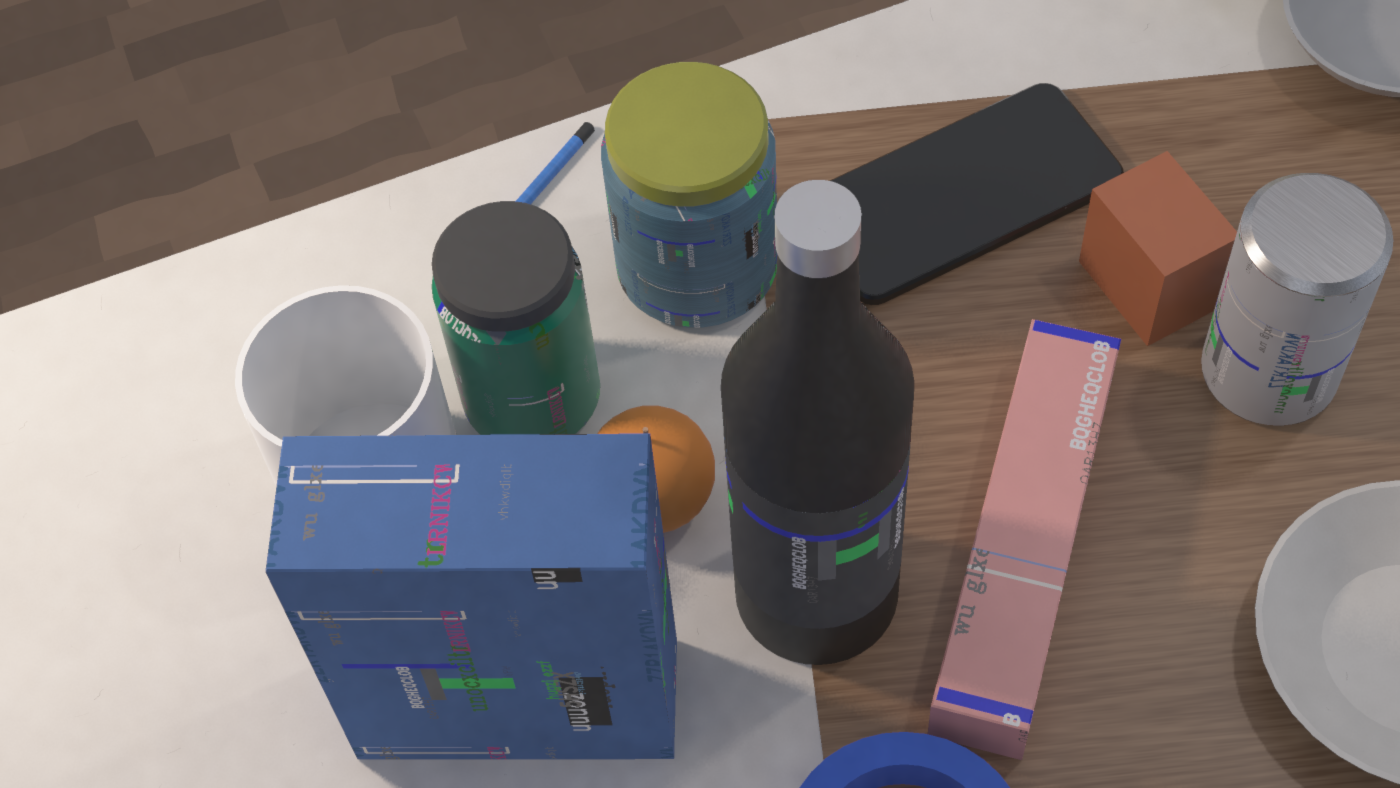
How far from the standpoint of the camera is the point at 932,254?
1098mm

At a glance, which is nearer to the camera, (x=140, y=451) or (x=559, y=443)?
(x=559, y=443)

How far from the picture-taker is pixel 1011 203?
1112 mm

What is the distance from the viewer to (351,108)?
92.16 inches

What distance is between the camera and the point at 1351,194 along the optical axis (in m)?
0.968

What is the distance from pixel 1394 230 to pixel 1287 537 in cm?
20.3

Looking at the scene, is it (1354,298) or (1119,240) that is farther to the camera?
(1119,240)

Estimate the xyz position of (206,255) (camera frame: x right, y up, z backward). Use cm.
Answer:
(-25.5, 7.2, -112.9)

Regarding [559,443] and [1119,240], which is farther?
[1119,240]

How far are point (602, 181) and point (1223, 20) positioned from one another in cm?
34.7

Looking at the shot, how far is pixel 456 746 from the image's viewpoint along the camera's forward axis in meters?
0.967

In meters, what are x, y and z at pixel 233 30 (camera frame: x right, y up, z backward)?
(-0.513, 0.400, -2.404)

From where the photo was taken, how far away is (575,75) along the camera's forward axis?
235.0cm

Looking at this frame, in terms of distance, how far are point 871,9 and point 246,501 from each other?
1463 mm

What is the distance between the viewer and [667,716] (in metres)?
0.933

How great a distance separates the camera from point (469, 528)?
822 mm

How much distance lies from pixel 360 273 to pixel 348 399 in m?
0.083
